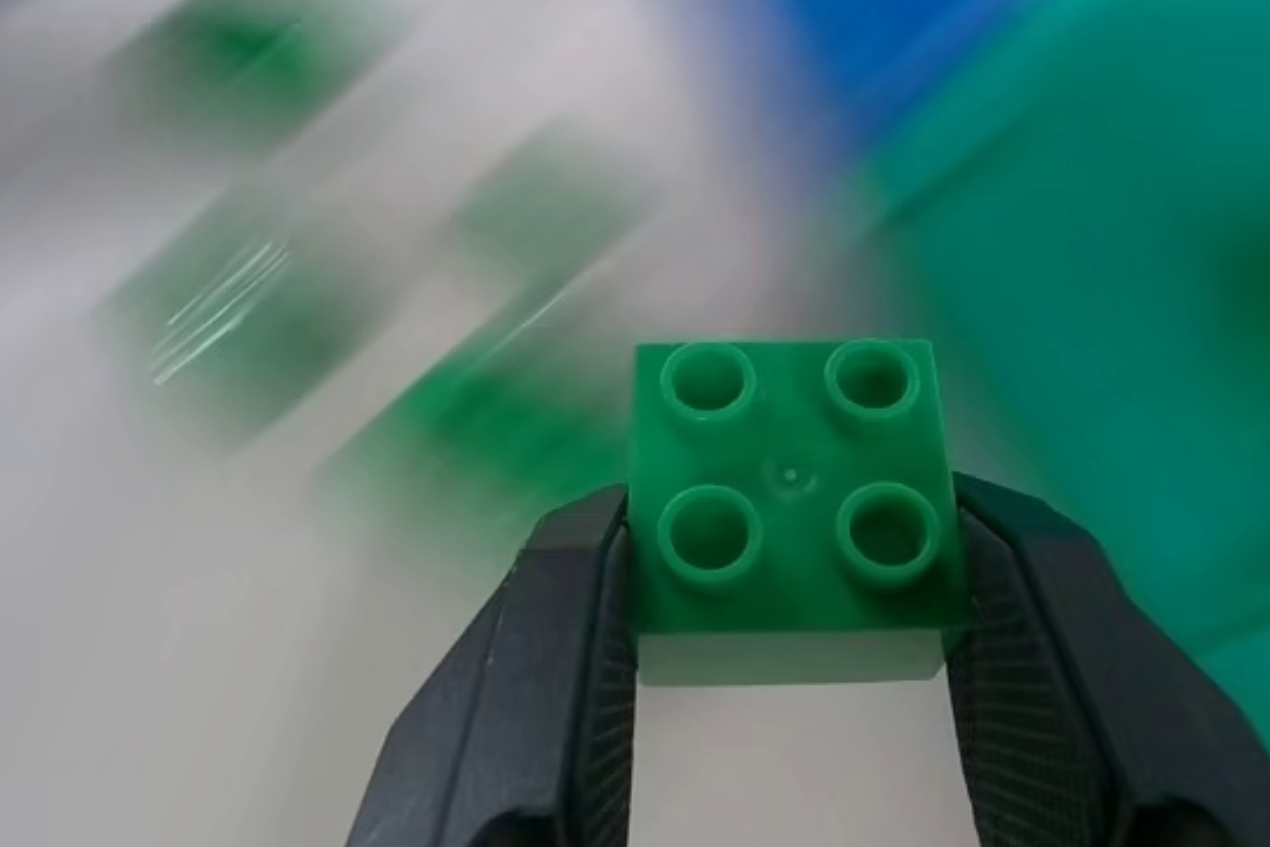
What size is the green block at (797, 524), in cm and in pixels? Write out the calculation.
True size ≈ 3.4 cm
Endpoints: (795, 344), (800, 682)
Size in the image = √((800 - 795)² + (682 - 344)²) = 338 px
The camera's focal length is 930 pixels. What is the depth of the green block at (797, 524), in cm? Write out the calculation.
Depth = focal length · true size / size in the image = 930 · 3.4 / 338 = 9.4 cm
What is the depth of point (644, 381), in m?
0.095
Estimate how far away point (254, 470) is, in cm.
18.3
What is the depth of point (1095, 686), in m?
0.062
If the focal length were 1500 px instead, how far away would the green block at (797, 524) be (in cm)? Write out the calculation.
Depth = focal length · true size / size in the image = 1500 · 3.4 / 338 = 15.1 cm
